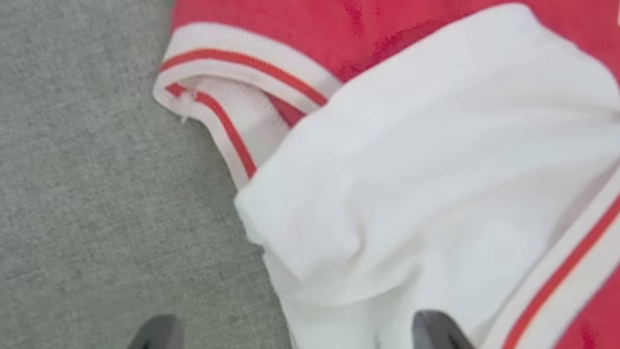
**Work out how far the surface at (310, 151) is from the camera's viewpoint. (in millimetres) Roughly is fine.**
163 millimetres

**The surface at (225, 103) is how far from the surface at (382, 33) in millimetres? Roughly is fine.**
55 millimetres

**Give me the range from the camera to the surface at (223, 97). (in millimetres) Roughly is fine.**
179 millimetres

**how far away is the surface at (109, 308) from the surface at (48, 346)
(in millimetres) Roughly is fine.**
22 millimetres

